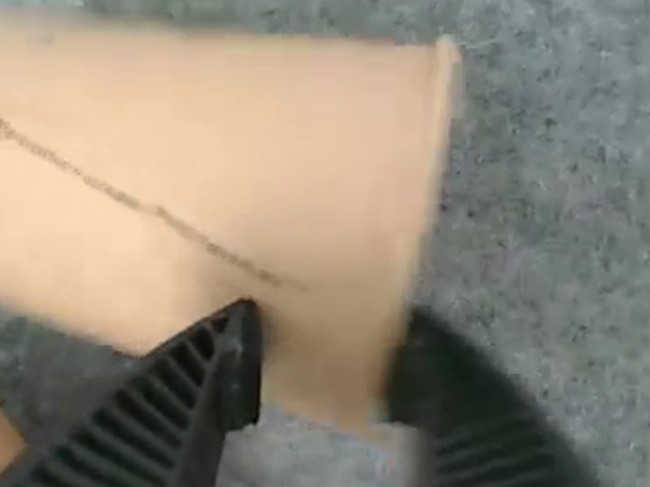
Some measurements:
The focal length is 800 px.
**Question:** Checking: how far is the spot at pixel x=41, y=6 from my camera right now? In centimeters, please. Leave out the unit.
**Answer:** 17.5

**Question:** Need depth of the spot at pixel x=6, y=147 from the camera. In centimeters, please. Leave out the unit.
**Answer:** 14.4

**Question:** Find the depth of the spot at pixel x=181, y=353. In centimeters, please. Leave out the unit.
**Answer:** 11.6

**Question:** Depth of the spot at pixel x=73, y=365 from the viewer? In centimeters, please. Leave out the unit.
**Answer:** 17.6

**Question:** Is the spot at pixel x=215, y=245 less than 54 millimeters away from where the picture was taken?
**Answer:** no

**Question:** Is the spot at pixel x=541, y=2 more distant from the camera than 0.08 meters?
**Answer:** yes

